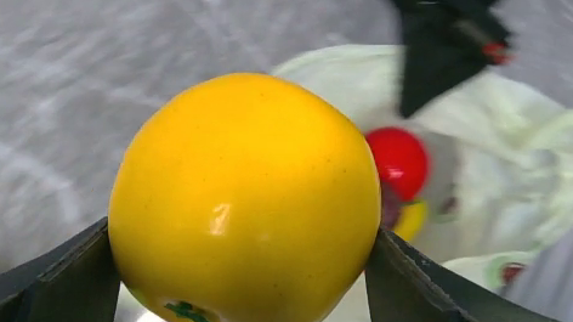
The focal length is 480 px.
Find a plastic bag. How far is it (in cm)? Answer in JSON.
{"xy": [517, 175], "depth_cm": 38.4}
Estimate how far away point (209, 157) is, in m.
0.115
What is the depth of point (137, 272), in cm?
12.1
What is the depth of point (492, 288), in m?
0.354
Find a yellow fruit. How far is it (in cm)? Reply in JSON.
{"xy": [245, 203], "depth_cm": 11.2}
